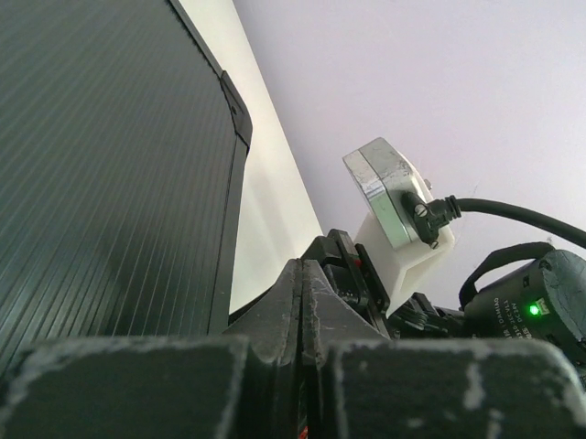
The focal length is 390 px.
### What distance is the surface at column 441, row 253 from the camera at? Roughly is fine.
About 0.18 m.

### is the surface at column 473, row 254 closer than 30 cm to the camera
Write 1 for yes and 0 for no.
0

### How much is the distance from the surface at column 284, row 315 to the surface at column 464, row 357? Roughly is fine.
About 0.06 m.

